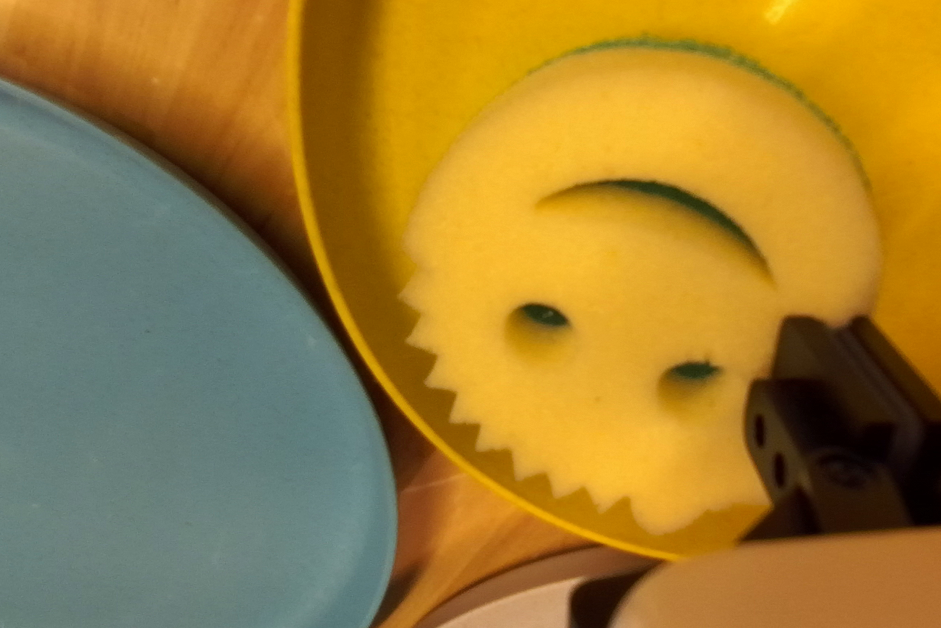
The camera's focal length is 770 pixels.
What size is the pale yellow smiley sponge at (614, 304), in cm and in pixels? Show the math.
Physical size ~ 10.5 cm
Endpoints: (521, 478), (747, 60)
Apparent size = sqrt((747 - 521)**2 + (478 - 60)**2) = 475 px
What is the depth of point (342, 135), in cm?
17.1
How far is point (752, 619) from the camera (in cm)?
7.1
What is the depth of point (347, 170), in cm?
17.6
